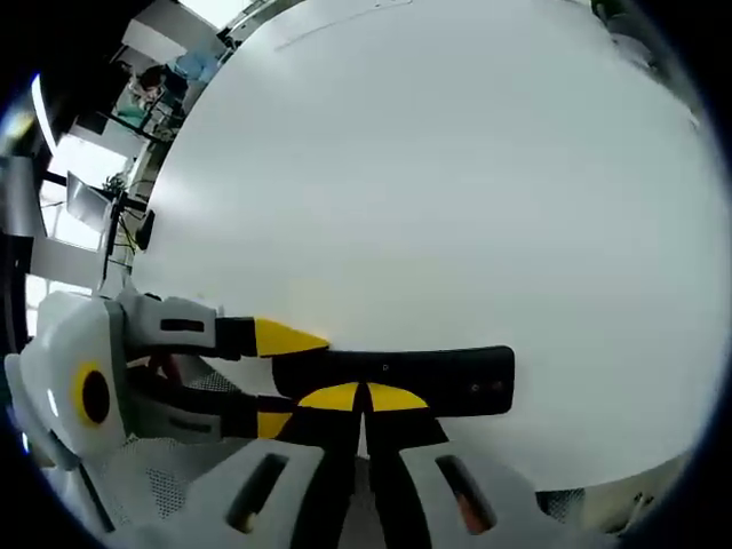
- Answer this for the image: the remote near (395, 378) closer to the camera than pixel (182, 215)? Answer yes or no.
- Yes
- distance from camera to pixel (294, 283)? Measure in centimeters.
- About 17.2 centimeters
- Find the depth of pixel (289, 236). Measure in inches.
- About 7.1 inches
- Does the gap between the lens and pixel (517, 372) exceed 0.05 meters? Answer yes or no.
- Yes
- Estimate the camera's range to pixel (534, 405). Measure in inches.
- About 3.7 inches
